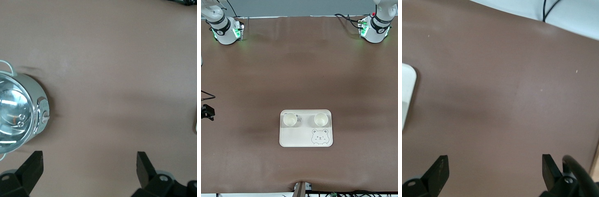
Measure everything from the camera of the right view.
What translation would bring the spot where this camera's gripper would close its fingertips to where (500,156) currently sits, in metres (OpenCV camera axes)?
(0.006, 0.121, 0.334)

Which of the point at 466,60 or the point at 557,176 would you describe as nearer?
the point at 557,176

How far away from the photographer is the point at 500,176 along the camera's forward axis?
500 millimetres

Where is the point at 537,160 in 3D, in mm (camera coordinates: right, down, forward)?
(118, 197, 498)

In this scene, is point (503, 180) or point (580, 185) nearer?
point (580, 185)

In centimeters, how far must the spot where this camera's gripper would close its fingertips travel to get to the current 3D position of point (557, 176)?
7.0

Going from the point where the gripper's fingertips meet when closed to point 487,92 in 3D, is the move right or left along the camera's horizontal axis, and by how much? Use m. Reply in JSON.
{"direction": "left", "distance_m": 0.035}

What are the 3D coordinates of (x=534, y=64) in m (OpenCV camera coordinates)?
(0.106, -0.106, 0.488)

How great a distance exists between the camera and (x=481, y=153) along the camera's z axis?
49.8 cm

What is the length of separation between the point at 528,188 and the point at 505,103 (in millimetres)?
281

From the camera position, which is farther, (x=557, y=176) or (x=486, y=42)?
(x=486, y=42)

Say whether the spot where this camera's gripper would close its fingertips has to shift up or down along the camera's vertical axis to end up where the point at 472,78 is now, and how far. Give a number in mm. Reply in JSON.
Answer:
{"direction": "up", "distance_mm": 121}

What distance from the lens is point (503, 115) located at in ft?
1.621

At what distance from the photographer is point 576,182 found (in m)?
0.100

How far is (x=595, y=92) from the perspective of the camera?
49.0 cm

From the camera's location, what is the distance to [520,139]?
19.54 inches

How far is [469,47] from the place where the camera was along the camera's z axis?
0.488 m

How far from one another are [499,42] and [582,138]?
0.400 m

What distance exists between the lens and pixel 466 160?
0.499m

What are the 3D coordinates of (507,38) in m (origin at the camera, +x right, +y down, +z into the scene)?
(0.023, -0.184, 0.486)

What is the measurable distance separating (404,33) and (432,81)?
16.5cm

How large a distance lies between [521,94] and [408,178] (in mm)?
443

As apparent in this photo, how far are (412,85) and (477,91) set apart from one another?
0.198 metres

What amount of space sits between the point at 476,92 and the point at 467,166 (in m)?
0.234

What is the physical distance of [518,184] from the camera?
501mm
